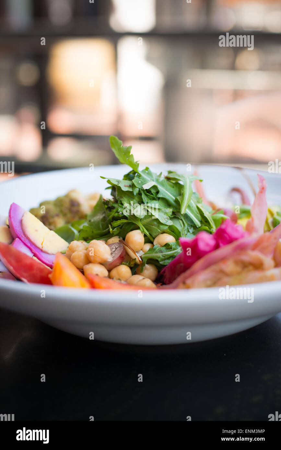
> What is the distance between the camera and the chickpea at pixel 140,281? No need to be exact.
0.33 m
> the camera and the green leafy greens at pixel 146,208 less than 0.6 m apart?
Yes
